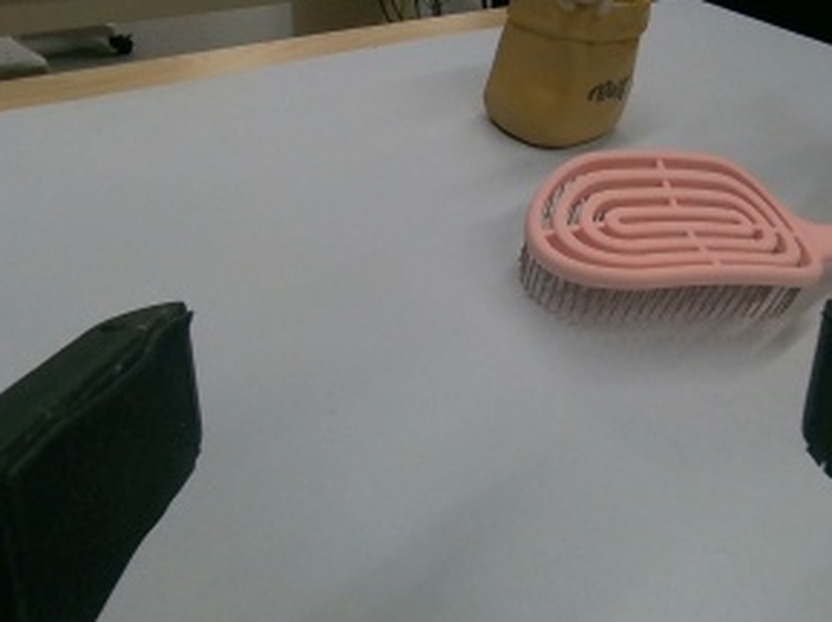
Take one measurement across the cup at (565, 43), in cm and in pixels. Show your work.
Real size ≈ 7.4 cm
Edge pixels: (505, 26), (635, 63)
Apparent size = √((635 − 505)² + (63 − 26)²) = 135 px
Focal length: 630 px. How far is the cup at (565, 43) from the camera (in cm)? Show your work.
Distance = focal length × real size ÷ apparent size = 630 × 7.4 ÷ 135 = 34.5 cm
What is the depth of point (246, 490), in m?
0.172
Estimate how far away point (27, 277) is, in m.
0.231
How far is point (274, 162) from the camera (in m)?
0.313
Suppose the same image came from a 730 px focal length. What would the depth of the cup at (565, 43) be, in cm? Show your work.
Distance = focal length × real size ÷ apparent size = 730 × 7.4 ÷ 135 = 40.0 cm
